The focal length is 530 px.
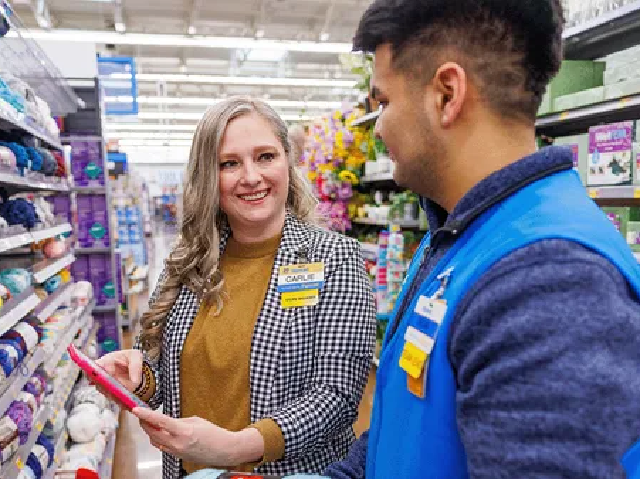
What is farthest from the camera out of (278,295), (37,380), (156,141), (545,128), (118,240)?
(156,141)

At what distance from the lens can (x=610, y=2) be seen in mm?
2722

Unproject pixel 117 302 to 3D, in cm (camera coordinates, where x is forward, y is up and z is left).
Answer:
(543, -64, 206)

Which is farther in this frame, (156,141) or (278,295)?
(156,141)

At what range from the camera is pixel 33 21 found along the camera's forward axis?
33.7 ft

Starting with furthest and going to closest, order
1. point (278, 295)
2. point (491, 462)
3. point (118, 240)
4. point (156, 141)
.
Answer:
point (156, 141), point (118, 240), point (278, 295), point (491, 462)

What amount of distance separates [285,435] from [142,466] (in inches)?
106

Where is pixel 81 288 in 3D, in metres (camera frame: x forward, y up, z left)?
(4.32, -0.40, 1.92)

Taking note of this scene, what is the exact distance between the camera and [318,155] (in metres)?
5.22

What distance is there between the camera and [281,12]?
10234 millimetres

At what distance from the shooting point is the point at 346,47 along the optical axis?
9.71m

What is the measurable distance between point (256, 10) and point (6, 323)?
885cm

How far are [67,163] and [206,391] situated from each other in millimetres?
3638

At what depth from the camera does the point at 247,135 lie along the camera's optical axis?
1.54m

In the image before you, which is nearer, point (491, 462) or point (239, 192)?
point (491, 462)

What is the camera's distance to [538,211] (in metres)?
0.63

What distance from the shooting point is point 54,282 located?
350 centimetres

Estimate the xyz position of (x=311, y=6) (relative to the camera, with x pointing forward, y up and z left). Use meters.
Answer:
(10.06, 4.41, 0.16)

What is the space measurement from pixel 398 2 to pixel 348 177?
447 cm

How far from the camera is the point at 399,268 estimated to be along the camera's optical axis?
4.49m

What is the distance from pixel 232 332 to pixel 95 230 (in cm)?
448

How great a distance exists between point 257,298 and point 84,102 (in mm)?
4569

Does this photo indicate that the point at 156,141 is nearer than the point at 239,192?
No
